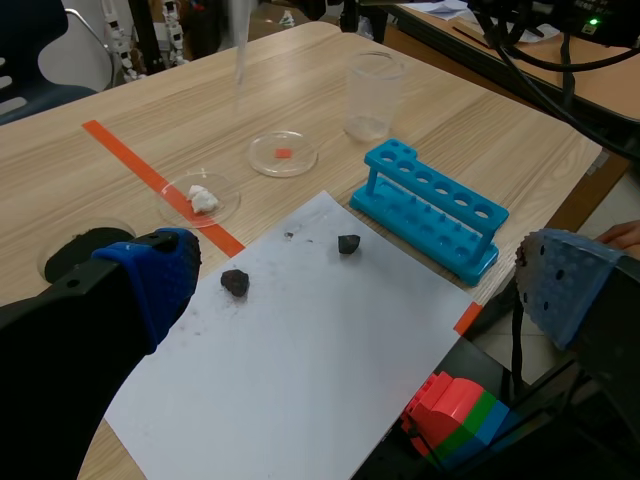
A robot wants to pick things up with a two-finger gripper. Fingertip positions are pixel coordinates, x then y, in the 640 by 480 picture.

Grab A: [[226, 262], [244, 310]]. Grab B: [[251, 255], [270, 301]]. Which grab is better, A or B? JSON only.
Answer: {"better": "A", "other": "misses"}

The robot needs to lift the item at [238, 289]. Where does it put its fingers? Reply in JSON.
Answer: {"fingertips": [[224, 265], [247, 307]]}

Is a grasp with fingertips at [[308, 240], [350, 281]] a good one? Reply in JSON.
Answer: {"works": false, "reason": "misses"}

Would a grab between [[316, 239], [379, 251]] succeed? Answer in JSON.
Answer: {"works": true}

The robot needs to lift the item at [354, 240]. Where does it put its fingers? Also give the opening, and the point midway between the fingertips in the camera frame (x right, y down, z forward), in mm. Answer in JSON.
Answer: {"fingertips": [[329, 245], [365, 253]], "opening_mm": 39, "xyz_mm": [25, 2, 409]}

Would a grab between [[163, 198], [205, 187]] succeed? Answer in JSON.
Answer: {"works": false, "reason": "slips"}

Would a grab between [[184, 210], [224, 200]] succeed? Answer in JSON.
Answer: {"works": true}

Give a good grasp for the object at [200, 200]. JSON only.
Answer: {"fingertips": [[181, 207], [224, 196]]}

